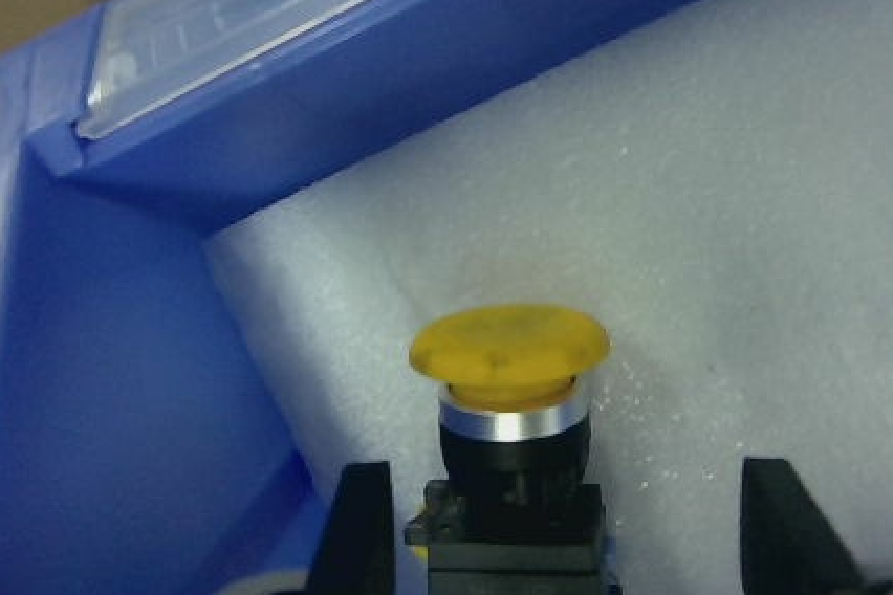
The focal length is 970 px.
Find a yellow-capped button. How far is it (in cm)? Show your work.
Location: (508, 359)
Opposite edges: (412, 366), (608, 350)
Size in pixels = √((608 - 412)² + (366 - 350)²) = 197 px
Actual size ≈ 3.9 cm
Depth = focal length × actual size / size in pixels = 970 × 3.9 / 197 = 19.2 cm
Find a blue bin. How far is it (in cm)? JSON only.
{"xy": [116, 470], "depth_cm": 17.0}
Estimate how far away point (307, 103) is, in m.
0.186
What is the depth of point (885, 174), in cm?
19.8
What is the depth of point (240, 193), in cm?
20.9
